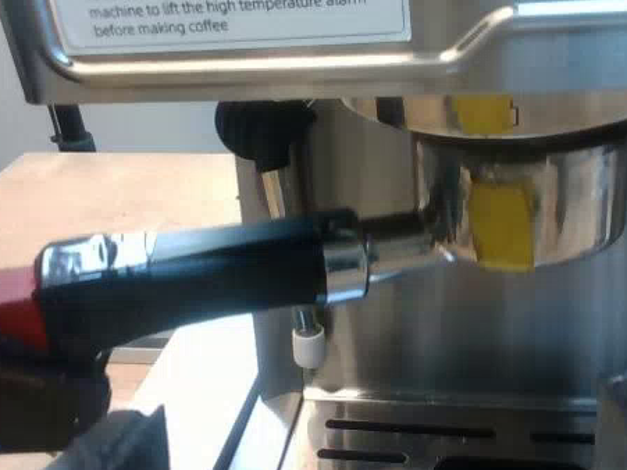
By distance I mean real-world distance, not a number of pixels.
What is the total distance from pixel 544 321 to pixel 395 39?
0.592 ft

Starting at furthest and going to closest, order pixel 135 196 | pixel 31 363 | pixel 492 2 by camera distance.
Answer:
pixel 135 196
pixel 31 363
pixel 492 2

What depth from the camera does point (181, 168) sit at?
71.8 cm

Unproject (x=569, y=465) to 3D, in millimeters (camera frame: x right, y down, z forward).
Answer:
(92, 83, 299)

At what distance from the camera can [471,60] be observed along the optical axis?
15.7 centimetres

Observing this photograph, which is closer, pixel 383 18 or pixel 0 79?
pixel 383 18

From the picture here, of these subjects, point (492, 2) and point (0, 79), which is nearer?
point (492, 2)

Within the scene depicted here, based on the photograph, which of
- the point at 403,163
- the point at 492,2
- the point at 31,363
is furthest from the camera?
the point at 403,163

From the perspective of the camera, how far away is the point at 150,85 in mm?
174

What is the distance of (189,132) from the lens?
1.23 metres

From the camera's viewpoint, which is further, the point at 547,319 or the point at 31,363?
the point at 547,319

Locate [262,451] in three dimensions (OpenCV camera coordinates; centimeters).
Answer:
(-2.0, 8.4, 33.0)

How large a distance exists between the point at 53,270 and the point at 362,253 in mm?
79

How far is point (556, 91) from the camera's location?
158 mm

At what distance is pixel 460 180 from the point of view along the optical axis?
214 millimetres

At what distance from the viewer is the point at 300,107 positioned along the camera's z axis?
28.4 centimetres

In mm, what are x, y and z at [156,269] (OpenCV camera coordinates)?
(-39, 9, 217)

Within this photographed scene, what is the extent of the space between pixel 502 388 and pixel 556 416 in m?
0.02

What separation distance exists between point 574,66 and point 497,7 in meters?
0.02

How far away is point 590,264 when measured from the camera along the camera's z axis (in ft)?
0.97

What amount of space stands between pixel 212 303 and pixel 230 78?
0.07 metres

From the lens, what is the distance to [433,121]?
186mm

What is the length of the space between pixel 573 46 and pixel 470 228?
0.07m
